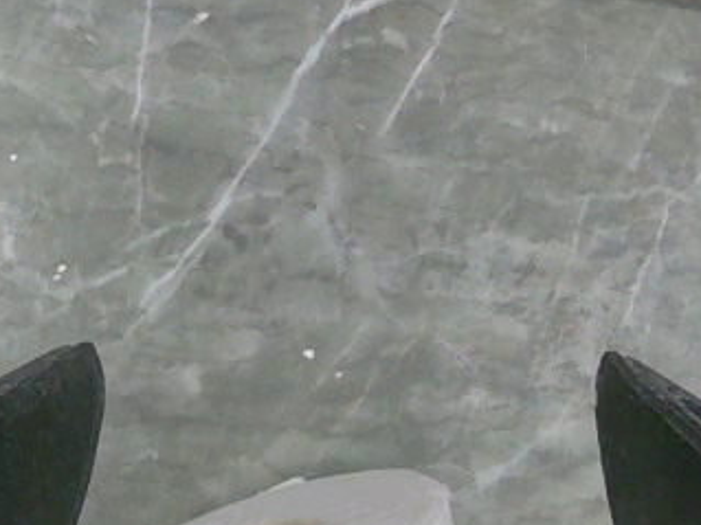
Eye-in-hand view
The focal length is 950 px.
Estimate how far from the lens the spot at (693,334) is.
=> It's 0.33 meters away.
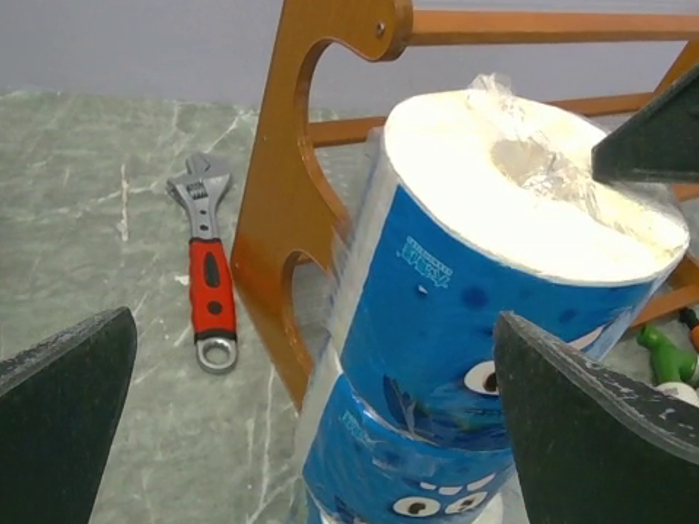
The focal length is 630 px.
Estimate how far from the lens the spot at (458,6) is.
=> It's 0.35 meters away.
